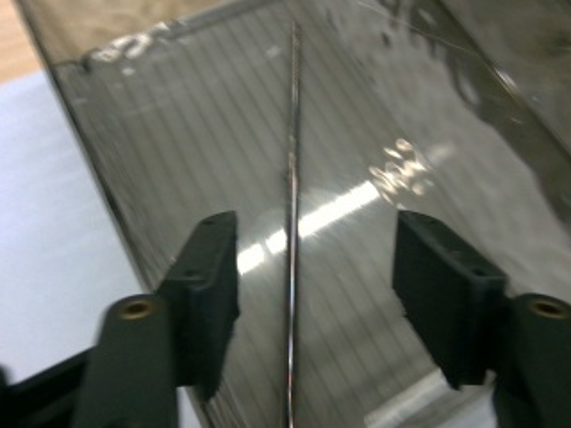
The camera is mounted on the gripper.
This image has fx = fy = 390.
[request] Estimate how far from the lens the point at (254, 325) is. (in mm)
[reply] 186 millimetres
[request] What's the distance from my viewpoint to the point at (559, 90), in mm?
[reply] 181 millimetres
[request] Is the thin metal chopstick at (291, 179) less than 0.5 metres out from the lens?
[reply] yes
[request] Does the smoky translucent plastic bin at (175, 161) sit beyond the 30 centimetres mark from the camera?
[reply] no
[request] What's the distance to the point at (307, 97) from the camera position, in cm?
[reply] 22.9 centimetres
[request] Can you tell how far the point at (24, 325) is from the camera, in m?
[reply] 0.182 metres
